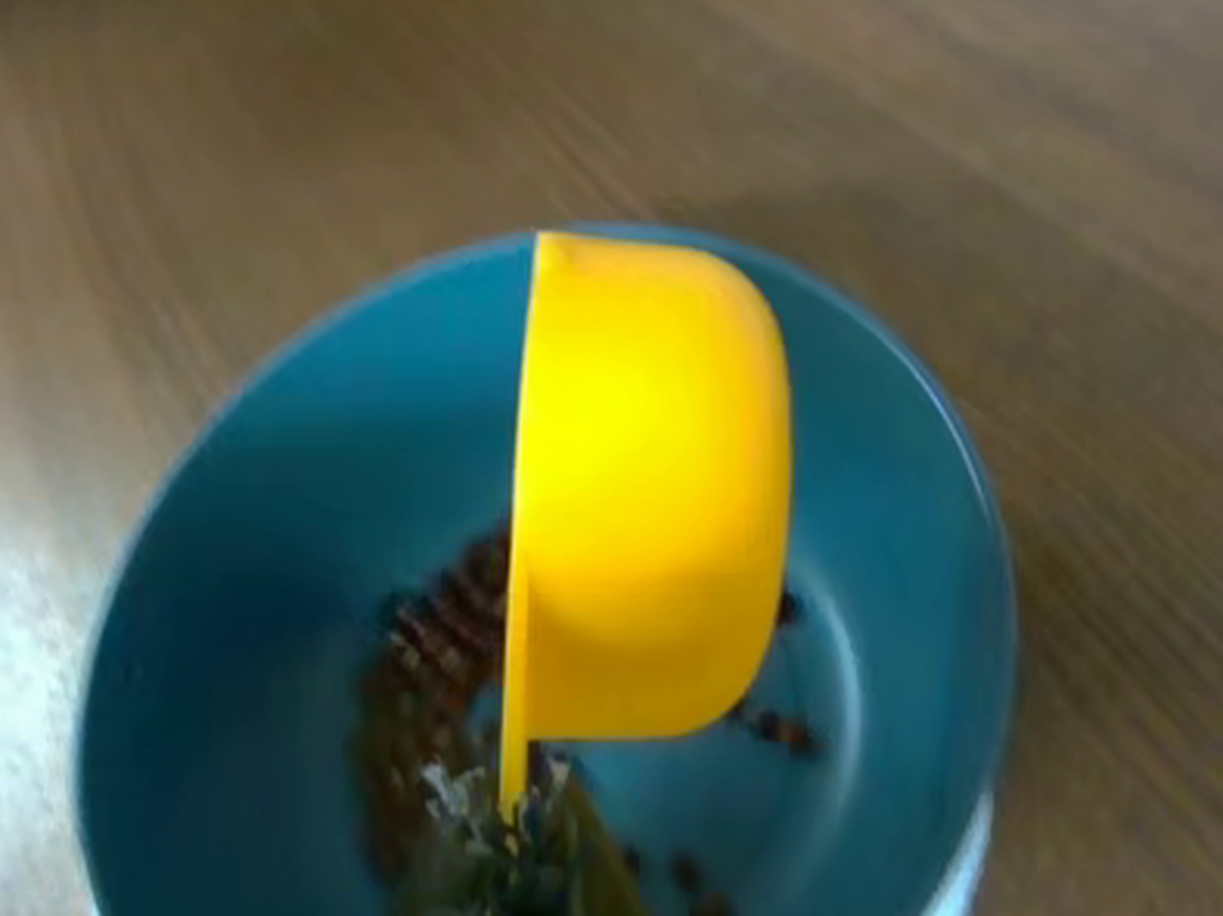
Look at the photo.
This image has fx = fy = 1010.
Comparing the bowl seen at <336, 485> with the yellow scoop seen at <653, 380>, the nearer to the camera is the yellow scoop.
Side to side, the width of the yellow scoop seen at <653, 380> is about 3.0 cm.
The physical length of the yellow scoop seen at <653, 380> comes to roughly 5.6 cm.
